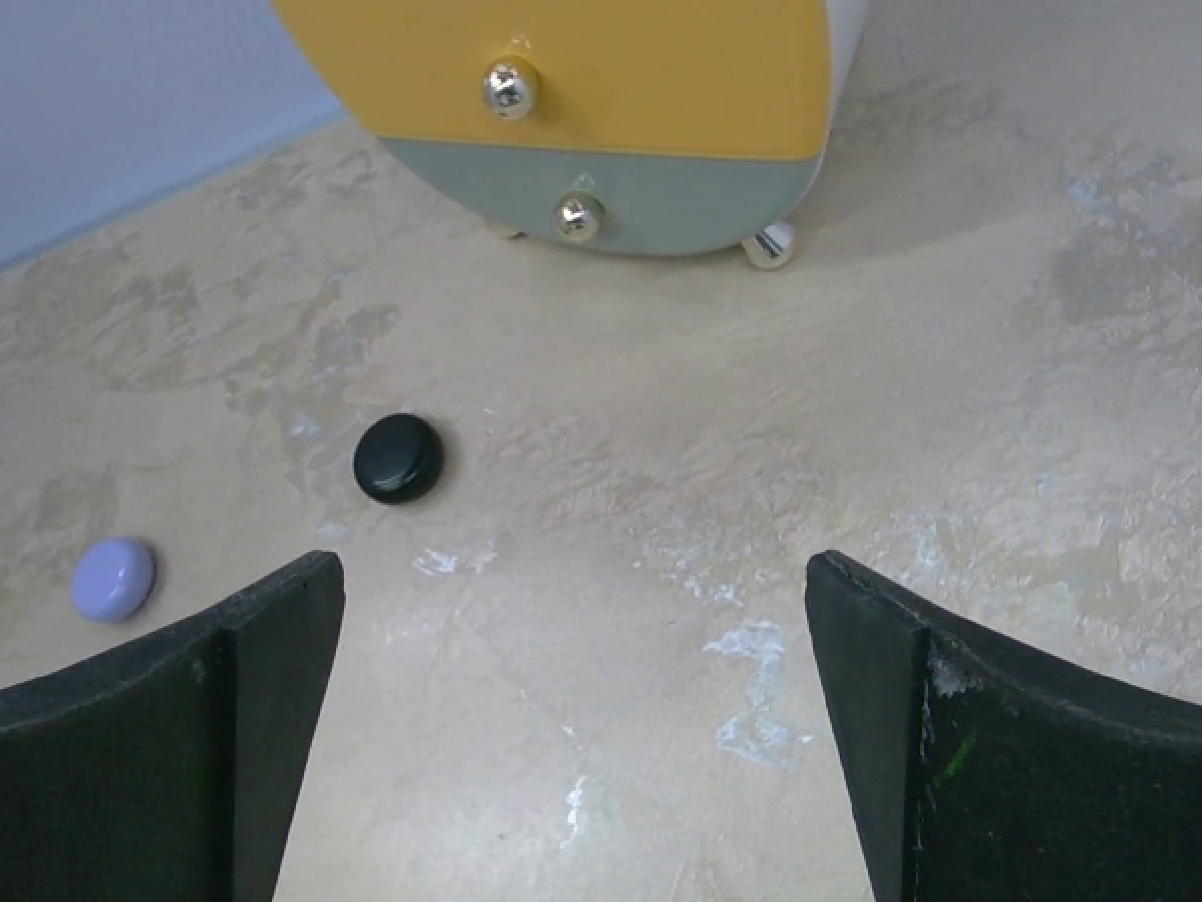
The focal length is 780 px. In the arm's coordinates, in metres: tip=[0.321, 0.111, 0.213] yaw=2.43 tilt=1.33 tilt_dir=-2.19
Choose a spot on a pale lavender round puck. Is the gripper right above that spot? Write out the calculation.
Pale lavender round puck: pixel (114, 577)
Where the gripper would land: (749, 711)
Offset right in the image ≈ -0.342 m
Offset up in the image ≈ 0.087 m
Image right, in the arm's axes = (cos(yaw), sin(yaw)) = (cos(2.43), sin(2.43)) = (-0.757, 0.653)
Image up, in the arm's axes = (-sin(yaw), cos(yaw)) = (-0.653, -0.757)
Move = offset right × image right + offset up × image up = -0.342 × (-0.757, 0.653) + 0.087 × (-0.653, -0.757) = (0.202, -0.289) m
New position = tip + move = (0.321, 0.111) + (0.202, -0.289) = (0.523, -0.178) m
Length of the move = √(0.202² + (-0.289)²) = 0.353 m
Lined up (within 0.02 m)? 0.353 ≥ 0.02, so no
